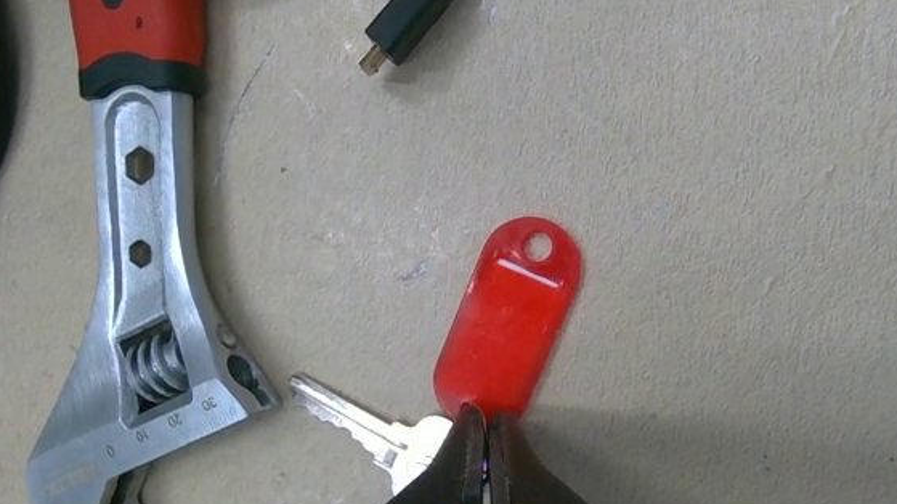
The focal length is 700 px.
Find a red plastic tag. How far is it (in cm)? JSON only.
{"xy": [528, 270], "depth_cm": 15.0}
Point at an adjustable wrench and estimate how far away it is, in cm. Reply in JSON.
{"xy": [166, 384], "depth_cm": 16.0}
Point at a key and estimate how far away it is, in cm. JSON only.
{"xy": [401, 447], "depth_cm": 16.1}
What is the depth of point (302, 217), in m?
0.164
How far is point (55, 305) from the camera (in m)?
0.181
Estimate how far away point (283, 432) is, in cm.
16.8
